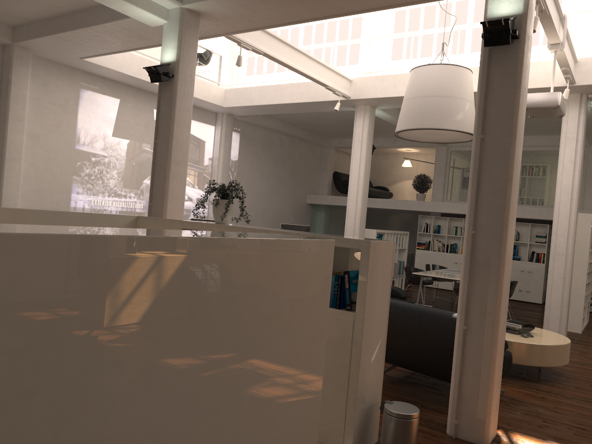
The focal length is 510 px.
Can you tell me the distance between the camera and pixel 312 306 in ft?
12.1

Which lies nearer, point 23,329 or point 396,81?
point 23,329

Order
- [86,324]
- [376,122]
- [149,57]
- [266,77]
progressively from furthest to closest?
[376,122] → [266,77] → [149,57] → [86,324]

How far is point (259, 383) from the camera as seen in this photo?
3.23 meters

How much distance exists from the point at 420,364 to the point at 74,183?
30.0 feet

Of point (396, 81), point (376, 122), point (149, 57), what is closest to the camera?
point (396, 81)

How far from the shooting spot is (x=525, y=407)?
244 inches

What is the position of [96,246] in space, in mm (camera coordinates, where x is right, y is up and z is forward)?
(-846, -104, 2173)

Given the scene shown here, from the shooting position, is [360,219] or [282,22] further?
[360,219]

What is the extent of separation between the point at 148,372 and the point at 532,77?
9960 millimetres

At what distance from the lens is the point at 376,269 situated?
455cm

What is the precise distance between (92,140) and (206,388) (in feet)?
35.2

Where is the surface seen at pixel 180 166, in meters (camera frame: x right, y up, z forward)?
(-1.74, 0.84, 7.75)

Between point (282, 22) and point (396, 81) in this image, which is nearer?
point (282, 22)

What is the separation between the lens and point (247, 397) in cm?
313

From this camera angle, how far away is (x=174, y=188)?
7680mm

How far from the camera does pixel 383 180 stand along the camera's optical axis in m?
23.7

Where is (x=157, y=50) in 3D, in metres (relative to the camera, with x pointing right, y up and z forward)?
(-3.67, 4.56, 13.59)

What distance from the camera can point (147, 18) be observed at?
759 centimetres

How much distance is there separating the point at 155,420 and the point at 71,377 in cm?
57

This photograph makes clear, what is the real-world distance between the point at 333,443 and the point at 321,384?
979 millimetres

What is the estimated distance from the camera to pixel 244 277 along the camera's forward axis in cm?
302

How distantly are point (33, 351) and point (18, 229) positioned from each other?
0.49 m
